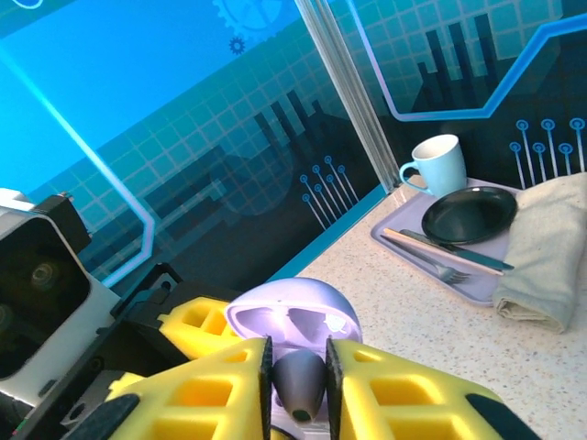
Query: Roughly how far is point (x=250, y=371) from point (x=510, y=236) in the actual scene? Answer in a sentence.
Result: That's roughly 0.558 m.
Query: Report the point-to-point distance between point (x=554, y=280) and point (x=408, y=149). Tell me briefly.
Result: 0.445 m or so.
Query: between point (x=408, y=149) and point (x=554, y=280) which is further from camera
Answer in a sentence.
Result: My answer is point (x=408, y=149).
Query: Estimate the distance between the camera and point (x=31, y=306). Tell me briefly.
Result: Looks like 0.123 m.
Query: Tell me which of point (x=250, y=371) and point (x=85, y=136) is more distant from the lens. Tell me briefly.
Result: Looks like point (x=85, y=136).
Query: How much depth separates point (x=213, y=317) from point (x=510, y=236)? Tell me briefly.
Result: Estimated 0.383 m.
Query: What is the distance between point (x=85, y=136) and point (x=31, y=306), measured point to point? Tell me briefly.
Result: Approximately 0.567 m.
